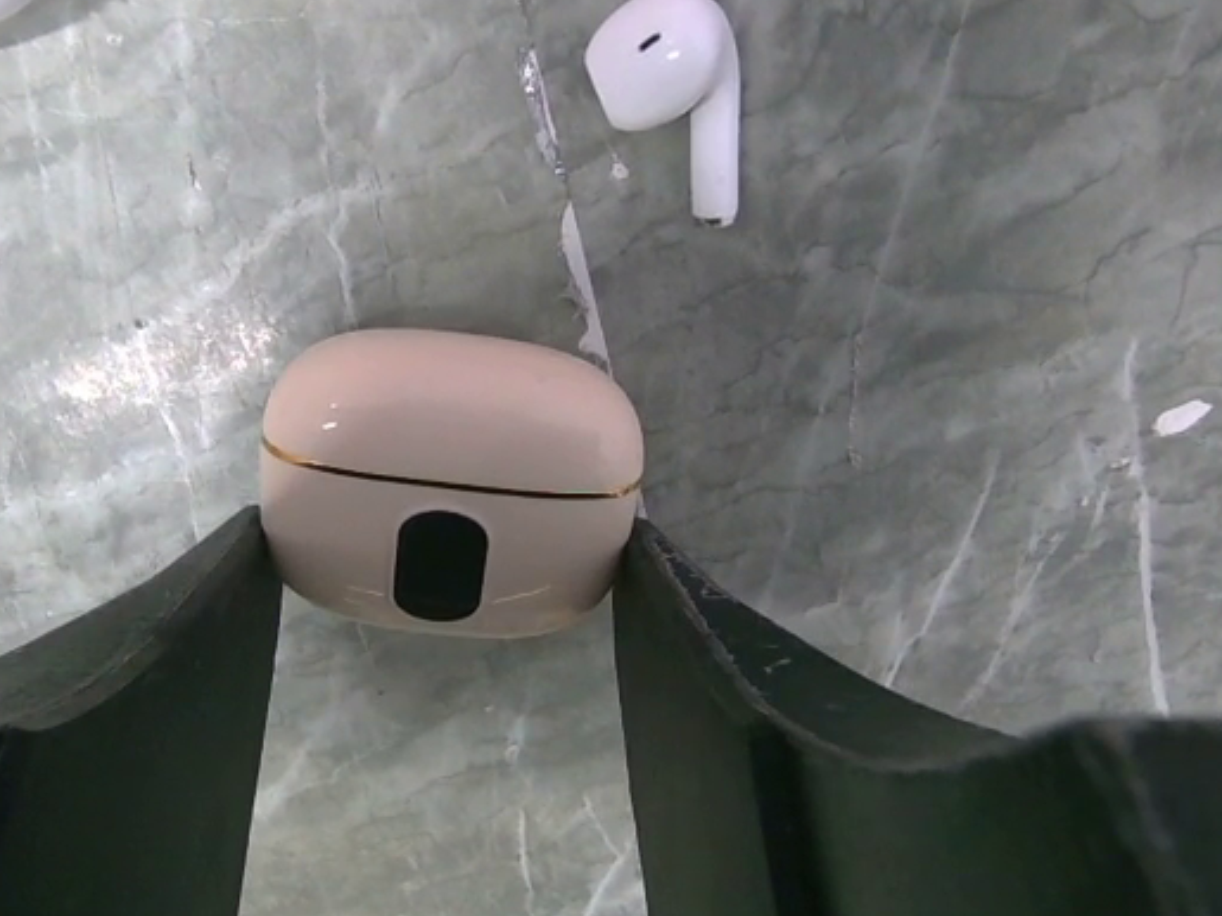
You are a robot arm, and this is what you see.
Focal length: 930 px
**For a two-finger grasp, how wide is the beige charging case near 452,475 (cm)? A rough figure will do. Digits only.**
5

